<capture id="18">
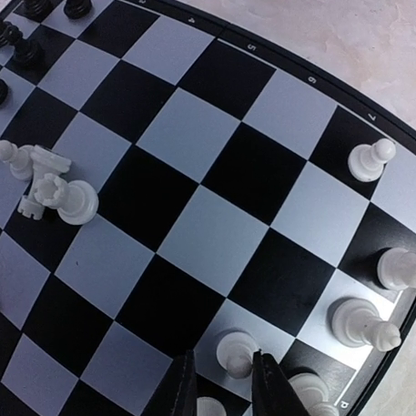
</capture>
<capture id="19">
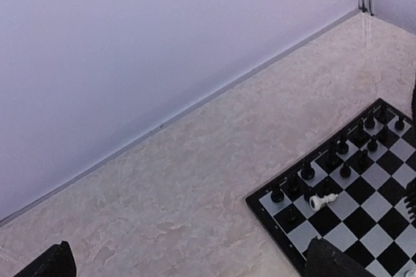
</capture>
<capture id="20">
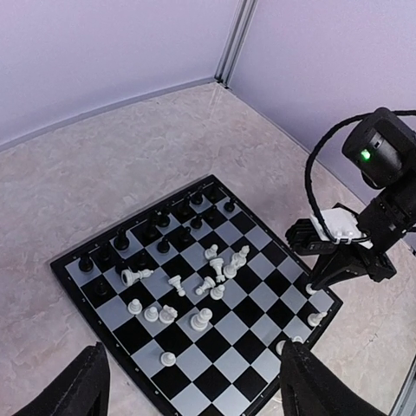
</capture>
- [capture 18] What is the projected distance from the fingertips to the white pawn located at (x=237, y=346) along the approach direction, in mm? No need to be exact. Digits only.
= 16
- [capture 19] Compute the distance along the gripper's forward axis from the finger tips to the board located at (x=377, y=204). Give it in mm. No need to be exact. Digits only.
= 148
